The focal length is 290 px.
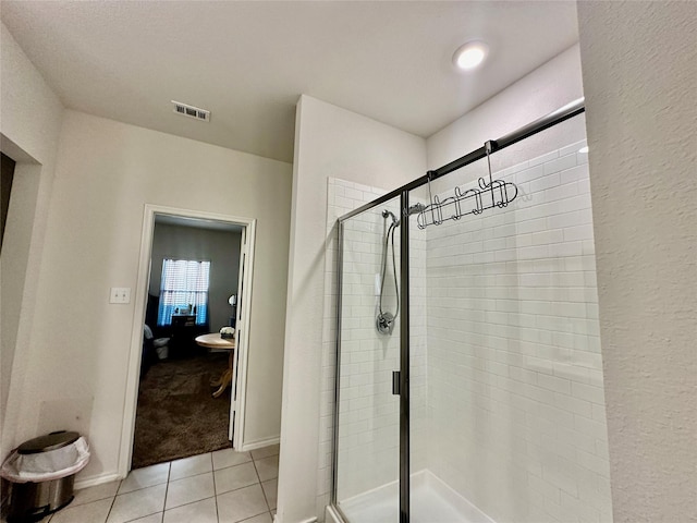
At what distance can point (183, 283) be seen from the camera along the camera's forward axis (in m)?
6.03

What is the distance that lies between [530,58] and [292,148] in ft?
5.94

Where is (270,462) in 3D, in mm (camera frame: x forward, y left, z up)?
(2299, 610, -1575)

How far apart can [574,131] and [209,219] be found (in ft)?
8.47

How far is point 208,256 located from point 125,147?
14.0ft

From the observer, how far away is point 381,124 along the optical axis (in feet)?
7.34

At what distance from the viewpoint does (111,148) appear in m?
2.20

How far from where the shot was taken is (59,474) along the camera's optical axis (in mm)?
1695

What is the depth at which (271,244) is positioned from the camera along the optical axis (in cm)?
274

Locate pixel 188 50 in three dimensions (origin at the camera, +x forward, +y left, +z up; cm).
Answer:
(158, 86, 114)

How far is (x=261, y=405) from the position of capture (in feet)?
8.39

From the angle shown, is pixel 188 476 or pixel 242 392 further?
pixel 242 392

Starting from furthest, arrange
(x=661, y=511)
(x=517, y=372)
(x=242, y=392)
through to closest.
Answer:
(x=242, y=392)
(x=517, y=372)
(x=661, y=511)

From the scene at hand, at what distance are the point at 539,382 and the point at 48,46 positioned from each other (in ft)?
10.2

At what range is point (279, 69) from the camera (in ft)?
5.59

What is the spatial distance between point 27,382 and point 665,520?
113 inches

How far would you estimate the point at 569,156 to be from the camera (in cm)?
148

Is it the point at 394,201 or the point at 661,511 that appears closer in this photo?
the point at 661,511

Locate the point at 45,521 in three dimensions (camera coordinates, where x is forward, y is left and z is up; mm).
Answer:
(1661, 1718, -1471)

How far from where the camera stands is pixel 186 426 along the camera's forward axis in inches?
111

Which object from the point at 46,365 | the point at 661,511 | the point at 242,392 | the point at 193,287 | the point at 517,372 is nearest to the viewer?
the point at 661,511

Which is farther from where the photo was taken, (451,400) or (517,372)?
(451,400)

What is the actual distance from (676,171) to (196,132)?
274 cm
